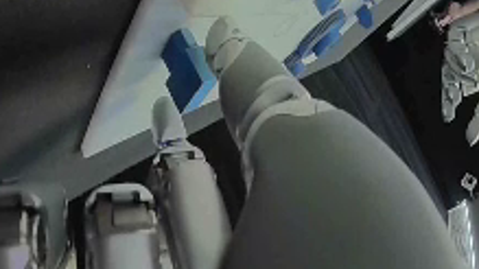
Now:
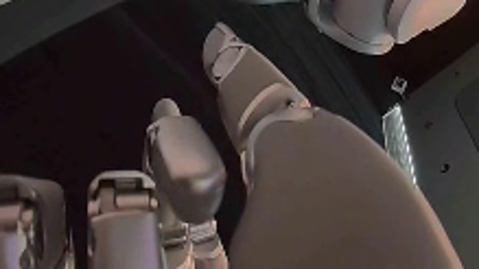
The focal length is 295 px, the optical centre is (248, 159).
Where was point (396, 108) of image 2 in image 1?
[464, 204]
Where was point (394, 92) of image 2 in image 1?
[463, 188]
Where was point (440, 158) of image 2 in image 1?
out of view
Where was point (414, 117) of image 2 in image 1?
out of view
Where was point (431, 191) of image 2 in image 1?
out of view
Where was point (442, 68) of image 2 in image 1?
out of view
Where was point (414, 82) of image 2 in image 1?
out of view
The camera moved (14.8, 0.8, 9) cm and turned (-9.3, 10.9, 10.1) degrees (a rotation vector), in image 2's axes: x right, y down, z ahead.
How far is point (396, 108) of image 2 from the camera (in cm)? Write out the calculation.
Match in image 1: (464, 204)
Lens distortion: too large to triangulate
Estimated depth: about 252.4 cm
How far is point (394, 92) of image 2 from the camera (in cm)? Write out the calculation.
Match in image 1: (463, 188)
Lens distortion: too large to triangulate
Estimated depth: about 253.9 cm
